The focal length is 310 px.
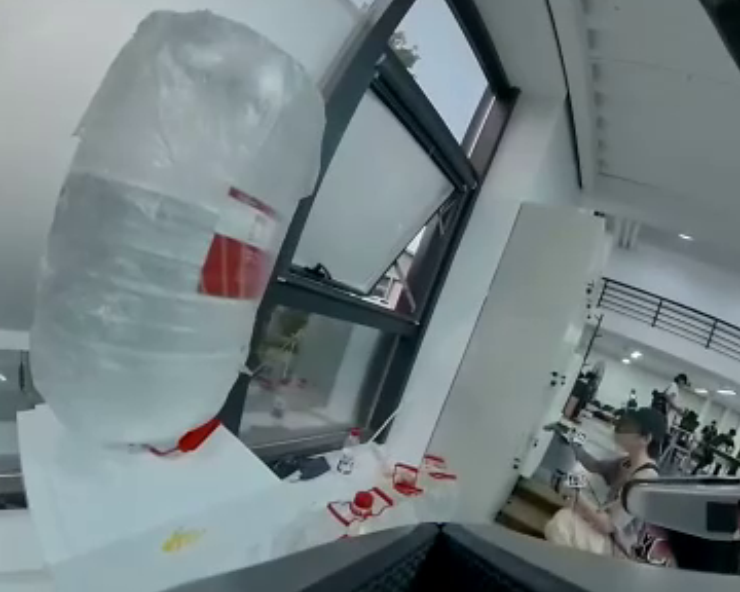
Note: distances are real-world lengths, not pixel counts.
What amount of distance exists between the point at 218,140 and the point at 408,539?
290mm

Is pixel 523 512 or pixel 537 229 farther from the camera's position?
pixel 523 512

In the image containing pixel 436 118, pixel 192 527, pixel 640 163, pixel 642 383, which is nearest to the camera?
pixel 192 527

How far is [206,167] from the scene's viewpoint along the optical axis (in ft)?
0.79

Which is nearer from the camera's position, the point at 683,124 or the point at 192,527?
the point at 192,527

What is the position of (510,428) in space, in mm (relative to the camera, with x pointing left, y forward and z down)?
(-617, 1198, 582)

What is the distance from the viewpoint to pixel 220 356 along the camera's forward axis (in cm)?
29.0

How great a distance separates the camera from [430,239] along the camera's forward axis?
5.581 feet

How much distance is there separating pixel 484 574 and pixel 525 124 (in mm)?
2096

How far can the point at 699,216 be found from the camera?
1.86m

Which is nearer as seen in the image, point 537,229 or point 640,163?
point 537,229

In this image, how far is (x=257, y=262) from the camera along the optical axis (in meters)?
0.29

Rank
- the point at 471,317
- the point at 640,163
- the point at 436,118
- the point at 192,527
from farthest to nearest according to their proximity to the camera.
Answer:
the point at 640,163 → the point at 471,317 → the point at 436,118 → the point at 192,527

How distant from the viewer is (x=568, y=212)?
1.32m

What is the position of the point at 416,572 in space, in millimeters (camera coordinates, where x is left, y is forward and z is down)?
(-10, 72, 85)

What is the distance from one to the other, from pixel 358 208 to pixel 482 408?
1037 mm

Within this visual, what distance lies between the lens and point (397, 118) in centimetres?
123.1

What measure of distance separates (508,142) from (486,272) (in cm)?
81.6

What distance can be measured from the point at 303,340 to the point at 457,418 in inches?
31.25

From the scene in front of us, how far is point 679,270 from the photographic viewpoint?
3.88 m

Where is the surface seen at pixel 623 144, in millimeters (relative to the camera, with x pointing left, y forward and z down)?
(-1855, 1906, -1318)

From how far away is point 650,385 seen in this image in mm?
3813

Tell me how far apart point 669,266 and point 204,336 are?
652.5cm
